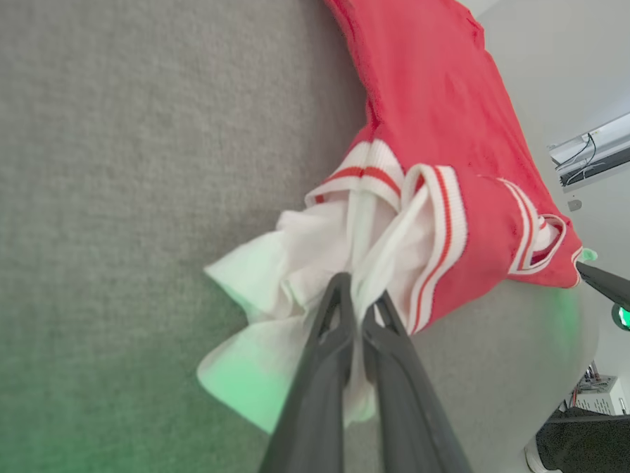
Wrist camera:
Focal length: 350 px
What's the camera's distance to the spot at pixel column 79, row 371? 0.096 metres
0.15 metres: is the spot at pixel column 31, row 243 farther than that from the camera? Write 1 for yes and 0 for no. 0
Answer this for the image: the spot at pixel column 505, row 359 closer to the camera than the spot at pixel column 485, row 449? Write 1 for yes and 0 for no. 0
